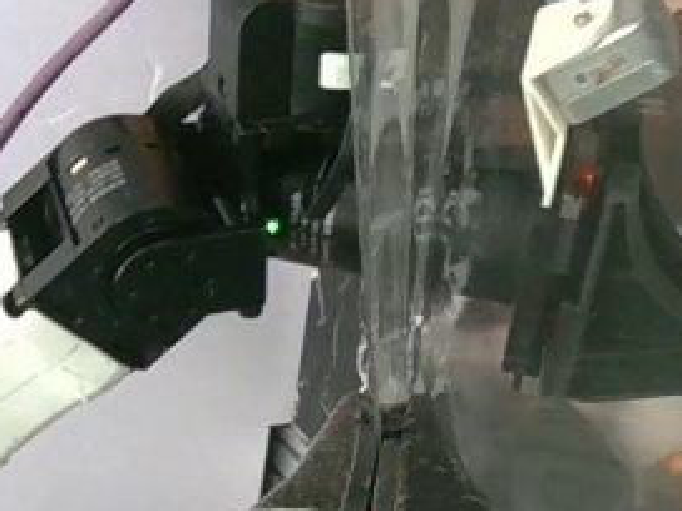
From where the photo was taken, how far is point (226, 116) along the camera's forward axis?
39.1 cm

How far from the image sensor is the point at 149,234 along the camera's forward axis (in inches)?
14.89

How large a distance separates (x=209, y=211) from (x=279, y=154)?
0.033 meters

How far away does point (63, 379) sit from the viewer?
1.336ft

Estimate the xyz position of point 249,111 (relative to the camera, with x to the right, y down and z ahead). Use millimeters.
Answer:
(-31, -50, 382)

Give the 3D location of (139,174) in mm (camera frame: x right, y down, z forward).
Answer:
(-69, -28, 389)

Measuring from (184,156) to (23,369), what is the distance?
9.6 cm

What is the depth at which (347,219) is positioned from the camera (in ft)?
1.352

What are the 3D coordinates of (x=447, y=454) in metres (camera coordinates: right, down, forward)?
(0.012, 0.021, 0.115)

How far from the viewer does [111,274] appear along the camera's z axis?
382 millimetres

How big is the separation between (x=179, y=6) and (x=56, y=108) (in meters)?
0.117

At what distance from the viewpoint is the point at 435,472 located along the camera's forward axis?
0.108 meters

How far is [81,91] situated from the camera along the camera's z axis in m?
0.811

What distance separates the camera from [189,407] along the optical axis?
0.910m

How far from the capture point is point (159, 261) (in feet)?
1.249
